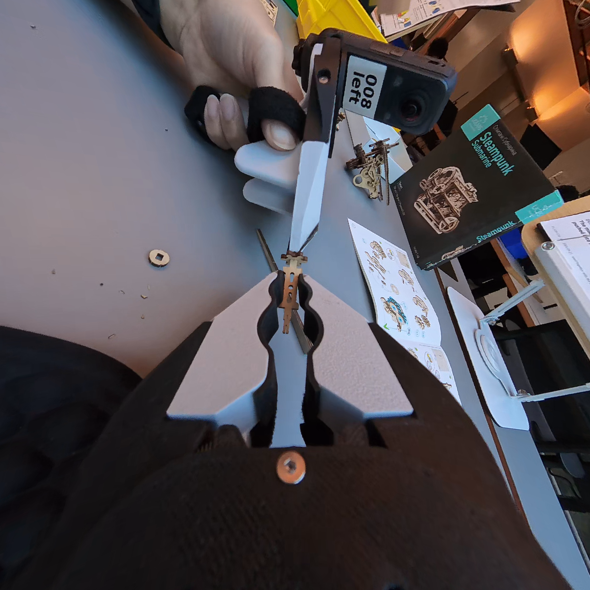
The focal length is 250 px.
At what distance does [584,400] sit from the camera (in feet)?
2.96

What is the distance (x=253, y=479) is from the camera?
4.8cm

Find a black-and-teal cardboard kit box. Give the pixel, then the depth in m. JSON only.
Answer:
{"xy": [472, 191], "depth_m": 0.353}

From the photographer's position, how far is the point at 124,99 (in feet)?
0.56

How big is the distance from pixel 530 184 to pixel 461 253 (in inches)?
4.23

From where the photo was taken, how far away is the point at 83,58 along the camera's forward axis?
0.534 feet

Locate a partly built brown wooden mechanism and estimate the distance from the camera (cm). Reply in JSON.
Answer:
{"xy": [370, 169], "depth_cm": 35.2}

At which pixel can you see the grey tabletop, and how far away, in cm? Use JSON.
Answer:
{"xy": [80, 159], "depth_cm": 13.5}

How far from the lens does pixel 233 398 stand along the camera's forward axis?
0.07 metres

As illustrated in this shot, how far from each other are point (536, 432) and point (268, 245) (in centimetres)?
137.2

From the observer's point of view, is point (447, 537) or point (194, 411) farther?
point (194, 411)

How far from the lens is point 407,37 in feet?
8.39

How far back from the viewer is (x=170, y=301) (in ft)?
0.44

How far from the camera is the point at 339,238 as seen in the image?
0.908 ft

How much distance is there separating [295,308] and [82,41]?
23.2 centimetres

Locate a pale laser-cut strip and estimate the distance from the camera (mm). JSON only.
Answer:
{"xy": [291, 295], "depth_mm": 140}

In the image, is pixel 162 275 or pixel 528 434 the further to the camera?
pixel 528 434

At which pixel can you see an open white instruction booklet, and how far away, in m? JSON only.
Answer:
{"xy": [399, 284], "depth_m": 0.317}

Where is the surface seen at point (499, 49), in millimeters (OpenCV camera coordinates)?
(3987, -4790, 4833)

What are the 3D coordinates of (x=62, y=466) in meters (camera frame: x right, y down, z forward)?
(-0.072, 0.053, 0.076)

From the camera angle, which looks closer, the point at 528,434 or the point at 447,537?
the point at 447,537

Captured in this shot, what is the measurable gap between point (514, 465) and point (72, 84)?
0.57 meters
